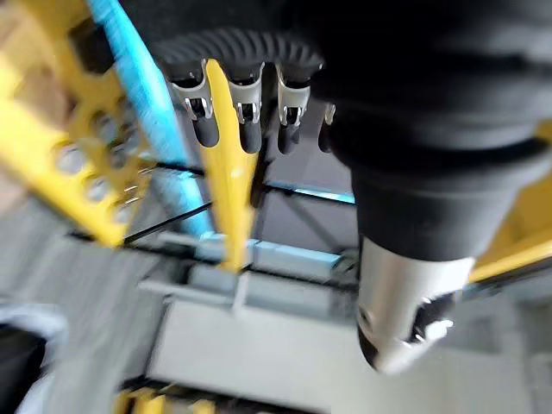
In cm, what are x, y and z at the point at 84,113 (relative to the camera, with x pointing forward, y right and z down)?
(64.6, -49.4, -25.2)

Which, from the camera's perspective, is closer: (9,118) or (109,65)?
(9,118)

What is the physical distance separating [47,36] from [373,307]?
0.748 metres

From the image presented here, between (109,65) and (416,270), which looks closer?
(416,270)

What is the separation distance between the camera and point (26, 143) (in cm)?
51.7

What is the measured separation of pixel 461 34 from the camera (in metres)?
0.041

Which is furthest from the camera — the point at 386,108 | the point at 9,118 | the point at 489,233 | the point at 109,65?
the point at 109,65

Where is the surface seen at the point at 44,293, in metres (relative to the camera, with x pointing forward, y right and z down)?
(0.934, -0.860, 0.284)

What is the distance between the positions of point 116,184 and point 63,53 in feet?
1.250

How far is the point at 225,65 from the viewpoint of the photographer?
0.087 m

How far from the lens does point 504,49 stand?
42 mm

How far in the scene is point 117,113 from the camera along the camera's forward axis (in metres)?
0.764

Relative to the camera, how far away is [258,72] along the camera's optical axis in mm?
102

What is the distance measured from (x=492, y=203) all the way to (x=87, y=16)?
85.0cm

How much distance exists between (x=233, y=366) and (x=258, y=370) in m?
0.194

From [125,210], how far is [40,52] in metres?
0.517

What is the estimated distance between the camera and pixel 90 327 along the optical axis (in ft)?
4.086

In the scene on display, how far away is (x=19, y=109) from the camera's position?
1.603 ft

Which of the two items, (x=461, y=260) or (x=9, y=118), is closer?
(x=461, y=260)

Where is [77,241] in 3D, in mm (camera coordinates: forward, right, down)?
(1036, -819, 104)

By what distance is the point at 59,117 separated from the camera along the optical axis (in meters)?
0.579

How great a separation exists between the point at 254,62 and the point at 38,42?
2.237 feet

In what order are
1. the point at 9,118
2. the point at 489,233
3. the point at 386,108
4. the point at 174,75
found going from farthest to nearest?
the point at 9,118 → the point at 174,75 → the point at 489,233 → the point at 386,108
